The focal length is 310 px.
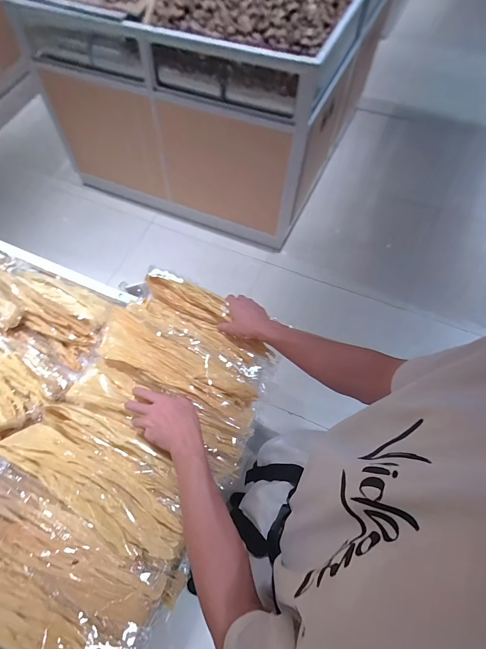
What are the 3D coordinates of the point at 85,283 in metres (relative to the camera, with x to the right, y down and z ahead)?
(-0.434, -0.084, 0.856)

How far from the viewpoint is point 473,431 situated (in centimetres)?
22.4

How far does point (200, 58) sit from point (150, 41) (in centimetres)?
23.6

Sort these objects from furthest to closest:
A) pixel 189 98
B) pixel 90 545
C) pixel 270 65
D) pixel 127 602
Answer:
pixel 189 98 > pixel 270 65 > pixel 90 545 > pixel 127 602

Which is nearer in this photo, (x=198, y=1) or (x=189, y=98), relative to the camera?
(x=198, y=1)

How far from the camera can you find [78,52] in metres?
1.900

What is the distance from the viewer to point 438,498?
19.9 cm

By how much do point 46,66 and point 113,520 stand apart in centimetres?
249.9

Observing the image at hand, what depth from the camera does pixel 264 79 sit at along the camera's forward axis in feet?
5.234

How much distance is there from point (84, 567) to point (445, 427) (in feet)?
1.680

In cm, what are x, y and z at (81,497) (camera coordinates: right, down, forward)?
(-27.5, 30.1, 44.8)

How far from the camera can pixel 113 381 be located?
0.574 metres

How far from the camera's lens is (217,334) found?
74.8 centimetres

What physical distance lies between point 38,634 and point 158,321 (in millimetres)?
586

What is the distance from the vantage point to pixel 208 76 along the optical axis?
5.534ft

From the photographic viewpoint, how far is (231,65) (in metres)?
1.620

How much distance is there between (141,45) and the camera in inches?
65.82

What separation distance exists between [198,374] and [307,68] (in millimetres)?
1358

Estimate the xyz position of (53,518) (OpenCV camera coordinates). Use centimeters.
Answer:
(-31.6, 33.0, 42.8)

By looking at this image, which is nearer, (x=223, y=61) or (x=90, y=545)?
(x=90, y=545)

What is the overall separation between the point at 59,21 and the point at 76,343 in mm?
1925

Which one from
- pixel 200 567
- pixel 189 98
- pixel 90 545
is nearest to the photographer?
pixel 200 567

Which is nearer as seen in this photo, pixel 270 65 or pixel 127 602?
pixel 127 602
